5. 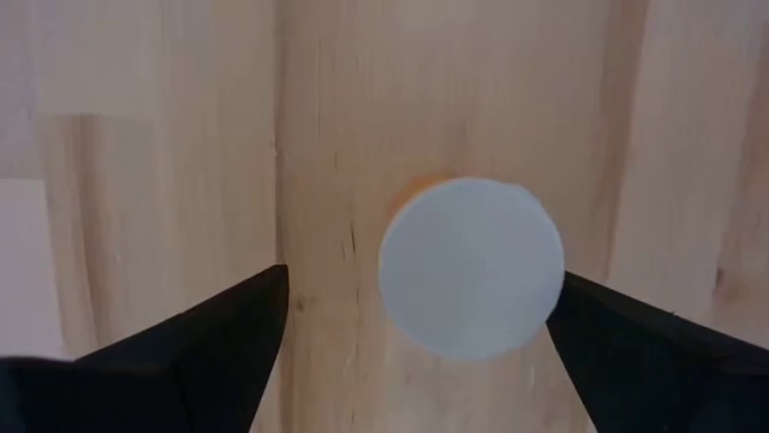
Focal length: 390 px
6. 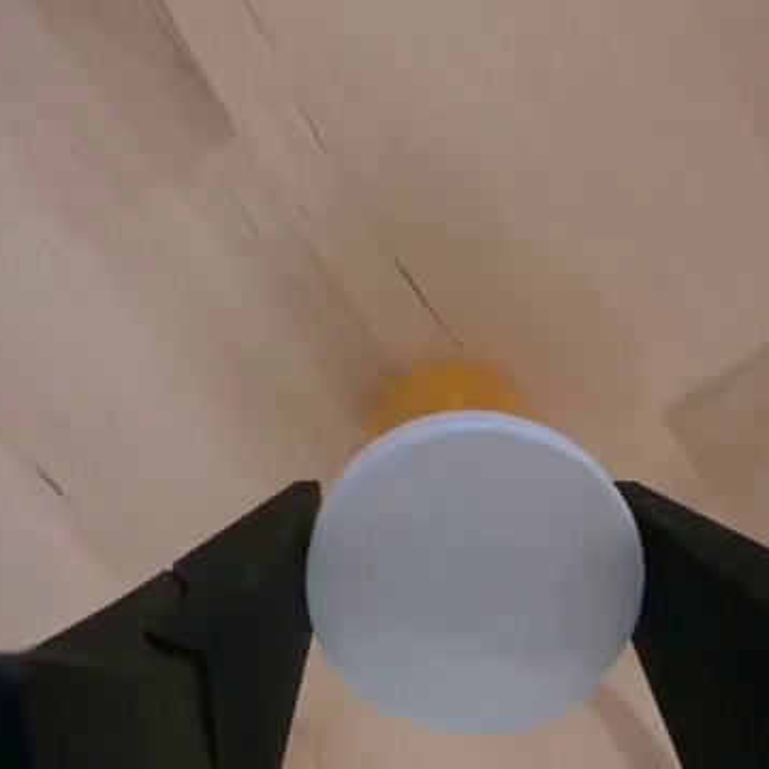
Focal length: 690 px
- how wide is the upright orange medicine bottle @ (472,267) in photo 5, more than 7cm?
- No
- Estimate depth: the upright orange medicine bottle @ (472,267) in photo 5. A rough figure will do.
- Around 9cm
